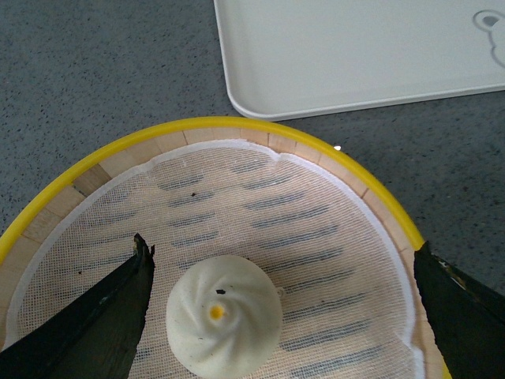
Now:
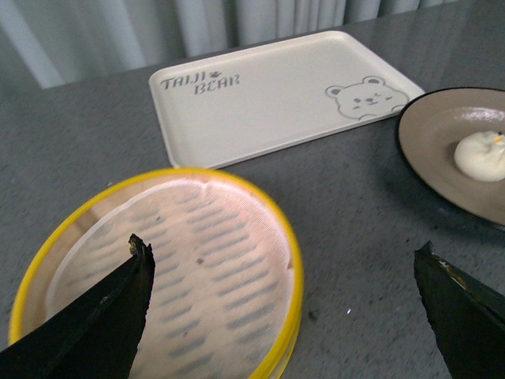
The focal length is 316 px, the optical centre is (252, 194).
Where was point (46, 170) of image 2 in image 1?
[54, 77]
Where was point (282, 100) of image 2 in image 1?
[400, 23]
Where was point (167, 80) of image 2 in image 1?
out of view
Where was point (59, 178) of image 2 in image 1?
[70, 92]
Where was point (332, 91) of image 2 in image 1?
[482, 20]
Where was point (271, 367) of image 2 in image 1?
out of view
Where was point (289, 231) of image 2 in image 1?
hidden
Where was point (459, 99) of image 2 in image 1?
out of view
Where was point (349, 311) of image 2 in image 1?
out of view
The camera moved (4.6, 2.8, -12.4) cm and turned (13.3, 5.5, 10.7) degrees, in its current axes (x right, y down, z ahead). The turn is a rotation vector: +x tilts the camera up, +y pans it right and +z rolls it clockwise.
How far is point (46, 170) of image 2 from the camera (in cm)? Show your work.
In image 1: (54, 77)
Lens distortion: small
Corrected for the turn = (54, 77) rotated by (-13.3, -5.5, -10.7) degrees = (7, 191)
Parallax in x = 7 − 46 = -39 px
Pixels from centre = 7 − 252 = -245 px
Depth = (focal length × move right − pixels from centre × move ahead) / parallax = (316 × 4.6 − (-245) × (-12.4)) / (-39) = (1453.6 − 3038) / (-39) = -1584.4 / (-39) = 40.6 cm
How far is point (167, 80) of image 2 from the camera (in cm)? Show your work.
In image 1: out of view, so can't triangulate
Depth ≈ 56.0 cm
